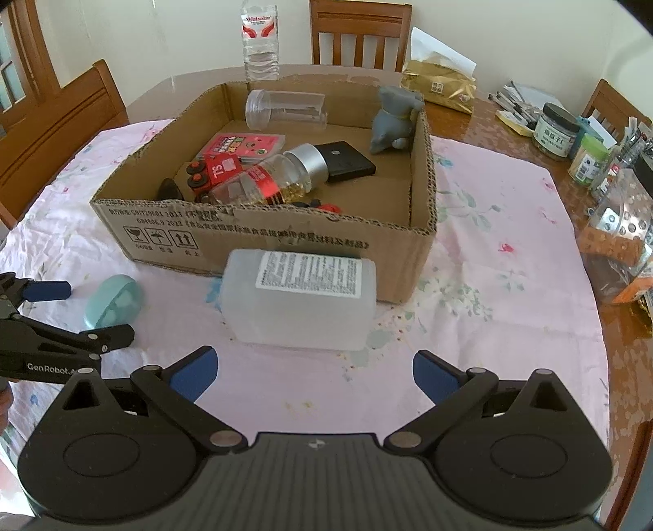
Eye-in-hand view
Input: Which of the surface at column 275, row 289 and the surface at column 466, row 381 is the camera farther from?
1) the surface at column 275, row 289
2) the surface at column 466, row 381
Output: 1
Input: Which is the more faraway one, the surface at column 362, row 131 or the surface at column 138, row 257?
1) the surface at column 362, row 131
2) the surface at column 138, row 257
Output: 1
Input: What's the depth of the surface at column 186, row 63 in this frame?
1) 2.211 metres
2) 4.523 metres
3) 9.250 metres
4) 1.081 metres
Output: 4
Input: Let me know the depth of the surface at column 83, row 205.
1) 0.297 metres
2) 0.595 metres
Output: 1
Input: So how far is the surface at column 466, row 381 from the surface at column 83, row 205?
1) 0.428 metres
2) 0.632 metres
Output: 1
